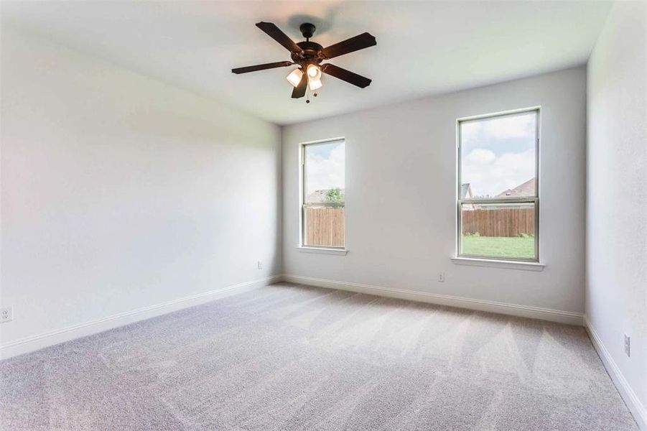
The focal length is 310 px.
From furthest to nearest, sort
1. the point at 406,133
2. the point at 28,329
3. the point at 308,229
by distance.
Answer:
the point at 308,229 > the point at 406,133 > the point at 28,329

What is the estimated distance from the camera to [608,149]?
236 centimetres

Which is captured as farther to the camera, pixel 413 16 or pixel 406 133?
pixel 406 133

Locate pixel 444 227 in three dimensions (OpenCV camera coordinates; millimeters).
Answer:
(1531, 149, 3930)

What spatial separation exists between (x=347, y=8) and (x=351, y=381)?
2655mm

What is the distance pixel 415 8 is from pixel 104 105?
2.97 m

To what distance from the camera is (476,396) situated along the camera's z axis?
6.52 ft

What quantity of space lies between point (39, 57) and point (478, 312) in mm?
5006

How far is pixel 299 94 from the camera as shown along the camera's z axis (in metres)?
2.90

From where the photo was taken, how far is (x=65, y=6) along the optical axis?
2.26 m

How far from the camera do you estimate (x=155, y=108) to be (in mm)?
3506

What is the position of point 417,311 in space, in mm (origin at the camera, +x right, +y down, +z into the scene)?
(1114, 1135, 3689)

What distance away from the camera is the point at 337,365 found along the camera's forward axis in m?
2.40

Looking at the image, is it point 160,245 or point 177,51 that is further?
point 160,245

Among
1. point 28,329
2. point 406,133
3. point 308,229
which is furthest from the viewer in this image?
point 308,229

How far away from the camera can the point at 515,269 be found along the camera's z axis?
3510 mm

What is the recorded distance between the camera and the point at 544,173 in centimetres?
336

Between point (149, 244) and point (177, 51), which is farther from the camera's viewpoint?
point (149, 244)

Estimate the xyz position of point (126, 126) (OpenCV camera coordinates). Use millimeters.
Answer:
(-2049, -931, 3244)

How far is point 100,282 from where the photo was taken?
3045 millimetres

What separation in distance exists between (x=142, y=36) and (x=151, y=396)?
110 inches

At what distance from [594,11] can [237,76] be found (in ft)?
10.2

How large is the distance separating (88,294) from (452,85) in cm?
441
